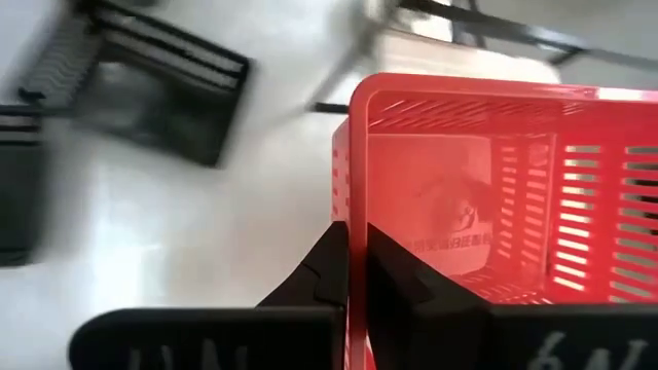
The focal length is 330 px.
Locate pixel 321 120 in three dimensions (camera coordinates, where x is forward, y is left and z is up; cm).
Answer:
(38.0, 0.8, 7.3)

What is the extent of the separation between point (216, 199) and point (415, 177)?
209 mm

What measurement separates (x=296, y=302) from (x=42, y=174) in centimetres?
31.6

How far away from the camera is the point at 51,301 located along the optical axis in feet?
0.85

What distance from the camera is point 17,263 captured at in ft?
0.84

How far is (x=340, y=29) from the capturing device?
412 mm

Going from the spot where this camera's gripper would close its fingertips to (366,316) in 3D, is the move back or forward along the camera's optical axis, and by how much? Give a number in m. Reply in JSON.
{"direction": "back", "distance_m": 0.021}

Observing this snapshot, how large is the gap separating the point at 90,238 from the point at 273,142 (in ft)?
0.60

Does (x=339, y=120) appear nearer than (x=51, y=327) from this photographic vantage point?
No

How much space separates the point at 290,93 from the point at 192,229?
0.18 m

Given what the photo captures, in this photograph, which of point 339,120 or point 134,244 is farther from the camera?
point 339,120

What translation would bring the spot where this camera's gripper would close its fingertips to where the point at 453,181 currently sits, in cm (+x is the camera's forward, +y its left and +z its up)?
(8.0, -6.0, 2.1)

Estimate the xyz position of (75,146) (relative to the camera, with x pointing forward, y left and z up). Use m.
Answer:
(0.285, 0.217, 0.033)

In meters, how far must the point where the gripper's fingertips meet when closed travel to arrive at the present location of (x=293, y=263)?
0.24

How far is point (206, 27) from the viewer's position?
0.35 m

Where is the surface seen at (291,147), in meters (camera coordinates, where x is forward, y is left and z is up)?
(0.360, 0.039, 0.040)

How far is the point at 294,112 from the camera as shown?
1.210 feet

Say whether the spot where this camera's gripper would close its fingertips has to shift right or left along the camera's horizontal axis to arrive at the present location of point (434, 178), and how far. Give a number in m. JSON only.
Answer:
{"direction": "right", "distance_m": 0.048}

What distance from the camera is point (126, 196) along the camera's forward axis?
29.3 centimetres

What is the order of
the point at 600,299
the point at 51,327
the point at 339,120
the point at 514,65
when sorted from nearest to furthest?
the point at 600,299 < the point at 51,327 < the point at 514,65 < the point at 339,120

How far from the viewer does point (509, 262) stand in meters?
0.19

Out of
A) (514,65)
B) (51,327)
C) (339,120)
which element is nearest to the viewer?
(51,327)

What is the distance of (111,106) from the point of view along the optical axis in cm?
30.1

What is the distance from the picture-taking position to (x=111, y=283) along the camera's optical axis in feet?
0.91

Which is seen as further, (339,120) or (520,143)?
(339,120)

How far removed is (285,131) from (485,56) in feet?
0.67

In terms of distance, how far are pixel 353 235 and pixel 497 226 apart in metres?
0.14
